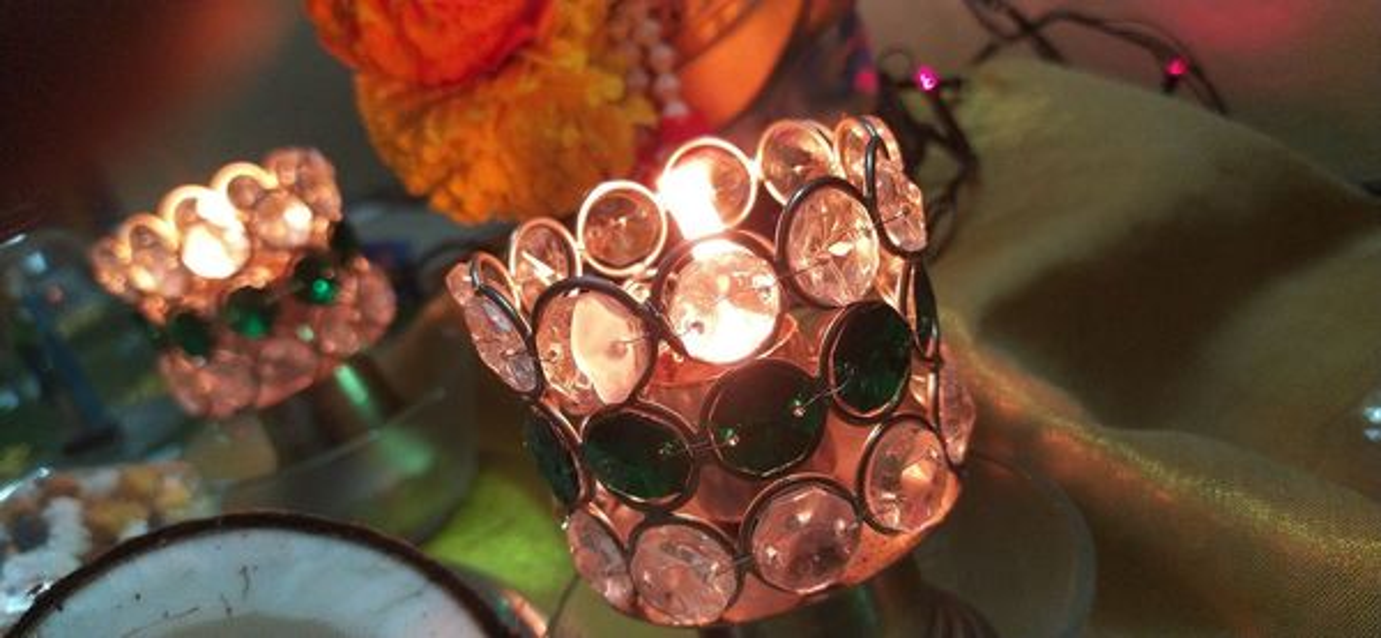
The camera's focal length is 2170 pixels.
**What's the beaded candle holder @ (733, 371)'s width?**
Roughly 0.082 metres.

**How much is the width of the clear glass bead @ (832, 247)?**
0.020 metres wide.

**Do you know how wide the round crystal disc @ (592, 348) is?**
Just about 0.020 metres.

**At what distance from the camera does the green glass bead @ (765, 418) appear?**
I'd estimate 0.365 metres.

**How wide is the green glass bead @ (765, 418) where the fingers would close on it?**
It measures about 0.020 metres.

